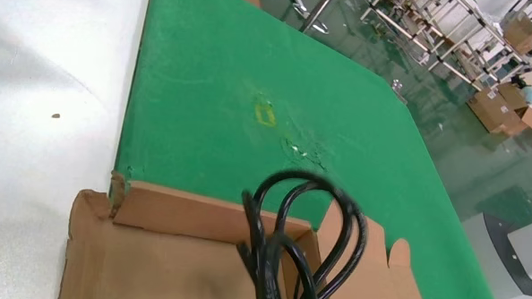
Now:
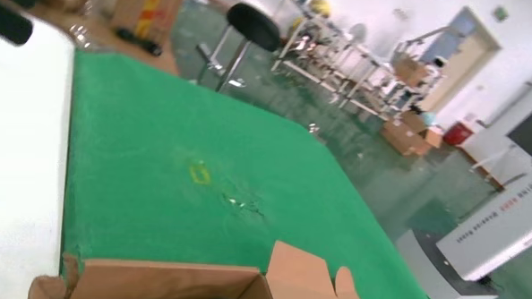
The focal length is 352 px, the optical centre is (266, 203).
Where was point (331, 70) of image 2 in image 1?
[428, 25]
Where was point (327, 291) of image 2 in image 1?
[379, 260]
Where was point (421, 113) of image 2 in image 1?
[524, 87]
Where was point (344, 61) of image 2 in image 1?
[445, 16]
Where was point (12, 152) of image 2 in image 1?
[80, 63]
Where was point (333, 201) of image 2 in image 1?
[404, 168]
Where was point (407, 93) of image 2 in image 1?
[512, 62]
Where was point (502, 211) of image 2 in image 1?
out of view
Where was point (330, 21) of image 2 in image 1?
out of view
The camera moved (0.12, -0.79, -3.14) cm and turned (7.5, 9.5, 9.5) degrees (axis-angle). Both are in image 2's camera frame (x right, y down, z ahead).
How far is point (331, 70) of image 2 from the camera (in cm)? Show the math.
Same point in image 1: (428, 25)
Lens distortion: small
With the camera's turn undone = (428, 25) rotated by (-7.5, -9.5, -9.5) degrees = (331, 70)
Parallax in x = 331 - 331 = 0 px, too small to triangulate
Depth ≈ 484.3 cm
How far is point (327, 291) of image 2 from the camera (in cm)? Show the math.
Same point in image 1: (379, 260)
Lens distortion: small
With the camera's turn undone = (379, 260) rotated by (-7.5, -9.5, -9.5) degrees = (331, 290)
Parallax in x = 331 - 327 = 4 px, too small to triangulate
Depth ≈ 47.9 cm
